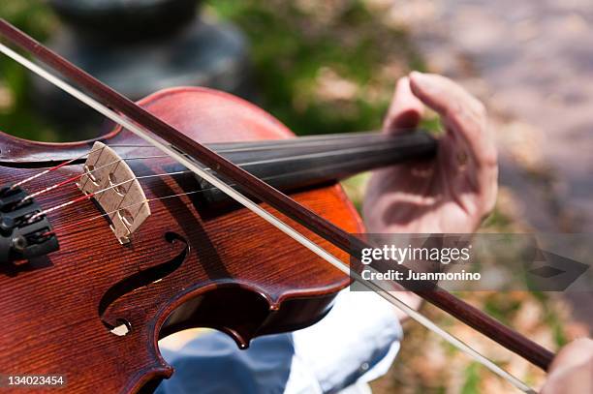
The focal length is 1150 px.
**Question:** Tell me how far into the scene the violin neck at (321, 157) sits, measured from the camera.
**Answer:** 586 millimetres.

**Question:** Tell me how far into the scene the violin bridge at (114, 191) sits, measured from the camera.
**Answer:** 487 millimetres.

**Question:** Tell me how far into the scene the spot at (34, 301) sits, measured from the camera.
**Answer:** 457 millimetres.

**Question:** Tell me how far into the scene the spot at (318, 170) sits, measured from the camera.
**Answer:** 579 millimetres.

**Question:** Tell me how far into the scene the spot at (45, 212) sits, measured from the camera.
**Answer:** 476 millimetres.

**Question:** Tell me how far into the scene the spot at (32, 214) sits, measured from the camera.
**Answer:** 468 millimetres.

